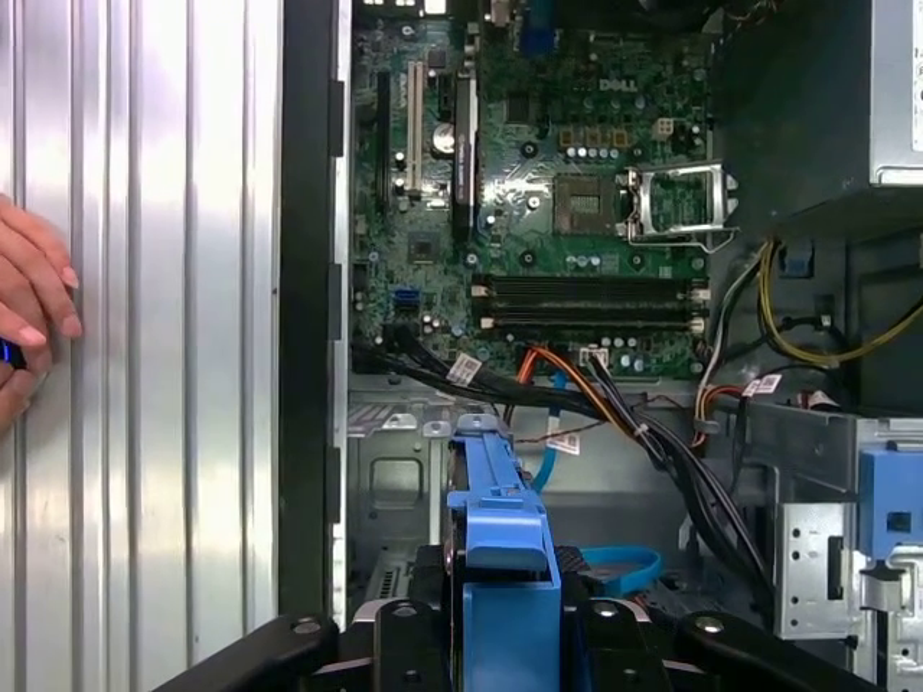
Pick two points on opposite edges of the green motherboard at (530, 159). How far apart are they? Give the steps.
Physical span ≈ 20.0 cm
Opposite edges: (526, 343), (533, 54)
Span in pixels = √((533 − 526)² + (343 − 54)²) = 289 px
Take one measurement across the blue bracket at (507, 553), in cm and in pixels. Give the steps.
Physical span ≈ 2.0 cm
Opposite edges: (465, 557), (553, 549)
Span in pixels = √((553 − 465)² + (557 − 549)²) = 88 px
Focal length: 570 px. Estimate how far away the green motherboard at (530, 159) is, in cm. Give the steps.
Depth = focal length × physical span ÷ span in pixels = 570 × 20.0 ÷ 289 = 39.4 cm
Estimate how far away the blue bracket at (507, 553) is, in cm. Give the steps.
Depth = focal length × physical span ÷ span in pixels = 570 × 2.0 ÷ 88 = 13.0 cm
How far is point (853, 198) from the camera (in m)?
0.275
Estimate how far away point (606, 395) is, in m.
0.346
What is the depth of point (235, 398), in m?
0.405
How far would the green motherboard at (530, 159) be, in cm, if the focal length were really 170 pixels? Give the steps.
Depth = focal length × physical span ÷ span in pixels = 170 × 20.0 ÷ 289 = 11.8 cm
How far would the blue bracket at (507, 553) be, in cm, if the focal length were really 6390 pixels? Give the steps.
Depth = focal length × physical span ÷ span in pixels = 6390 × 2.0 ÷ 88 = 145.2 cm
